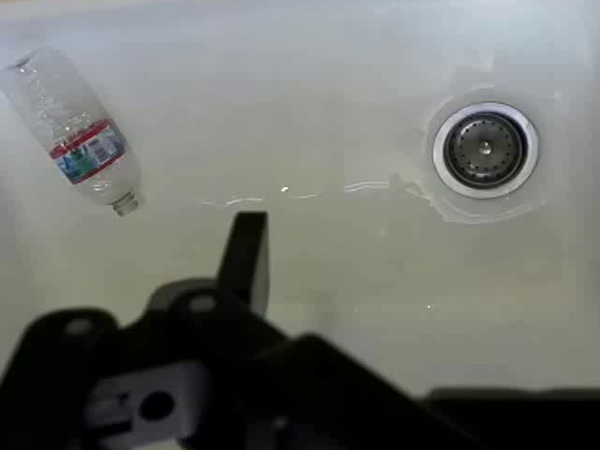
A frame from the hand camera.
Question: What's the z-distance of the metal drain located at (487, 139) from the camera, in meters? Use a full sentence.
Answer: The distance from the camera to the metal drain located at (487, 139) is 0.711 meters.

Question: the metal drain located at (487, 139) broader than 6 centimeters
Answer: yes

